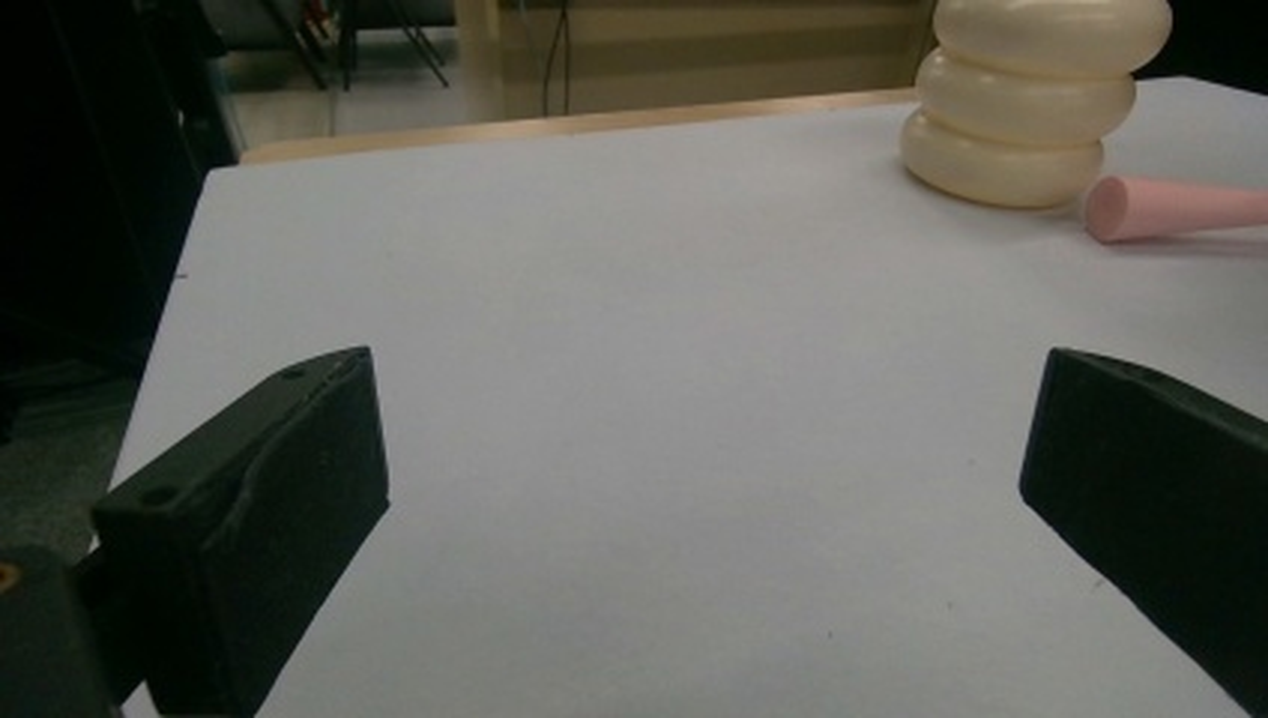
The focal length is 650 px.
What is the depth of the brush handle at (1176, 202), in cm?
29.8
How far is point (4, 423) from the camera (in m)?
1.12
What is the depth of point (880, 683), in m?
0.14
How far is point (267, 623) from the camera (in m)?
0.07
